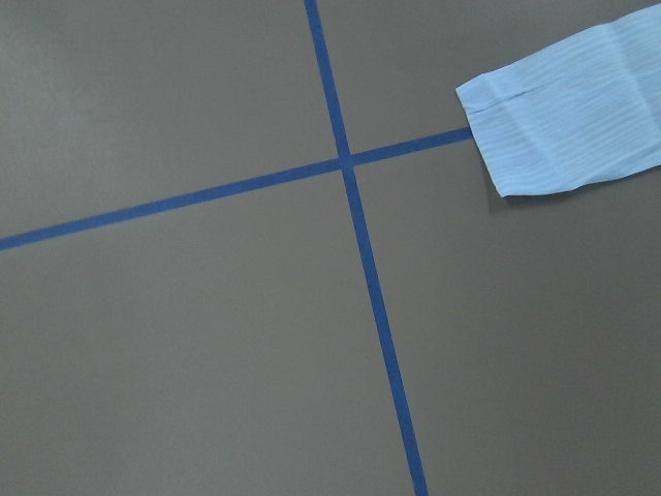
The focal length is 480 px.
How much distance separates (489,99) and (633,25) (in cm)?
13.2

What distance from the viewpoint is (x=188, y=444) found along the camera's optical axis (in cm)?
37.9

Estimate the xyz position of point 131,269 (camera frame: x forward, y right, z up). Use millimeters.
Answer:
(394, -164, -15)

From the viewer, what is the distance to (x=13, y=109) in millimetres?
413

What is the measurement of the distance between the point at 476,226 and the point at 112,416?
328mm

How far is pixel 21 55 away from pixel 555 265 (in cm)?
48.3

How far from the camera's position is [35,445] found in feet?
1.27

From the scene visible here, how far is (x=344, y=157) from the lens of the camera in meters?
0.39

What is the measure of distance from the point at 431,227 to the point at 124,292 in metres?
0.25

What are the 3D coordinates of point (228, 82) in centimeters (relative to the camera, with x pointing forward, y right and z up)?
(40.4, -8.6, 14.2)

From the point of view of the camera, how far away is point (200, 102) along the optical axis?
0.40m

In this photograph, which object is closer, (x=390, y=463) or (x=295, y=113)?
(x=390, y=463)

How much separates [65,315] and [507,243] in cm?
36.2

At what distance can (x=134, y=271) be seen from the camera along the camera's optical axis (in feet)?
1.29

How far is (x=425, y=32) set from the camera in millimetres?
397

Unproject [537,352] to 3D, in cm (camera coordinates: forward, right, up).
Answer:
(36.8, 15.8, -7.8)

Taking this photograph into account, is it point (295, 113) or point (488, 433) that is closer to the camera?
point (488, 433)

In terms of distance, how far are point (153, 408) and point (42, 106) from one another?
27.3cm

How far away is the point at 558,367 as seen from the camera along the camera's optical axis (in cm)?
36.6

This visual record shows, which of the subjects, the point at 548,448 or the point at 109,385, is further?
the point at 109,385

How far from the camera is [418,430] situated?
0.37 metres
